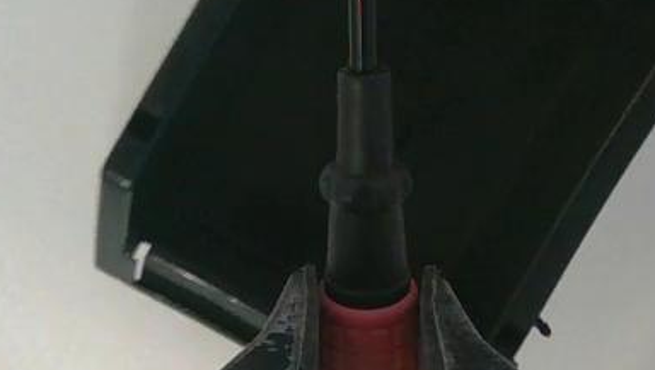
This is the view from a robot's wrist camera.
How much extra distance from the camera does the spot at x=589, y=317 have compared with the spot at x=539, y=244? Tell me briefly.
Estimated 7.7 cm.

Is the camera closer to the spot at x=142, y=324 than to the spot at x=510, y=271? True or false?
false

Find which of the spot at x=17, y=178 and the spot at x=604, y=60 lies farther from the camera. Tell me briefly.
Looks like the spot at x=17, y=178.

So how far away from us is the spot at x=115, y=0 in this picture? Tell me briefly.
Maybe 26.9 cm.

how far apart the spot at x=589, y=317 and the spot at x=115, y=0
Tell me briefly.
Around 21.1 cm, point to point.

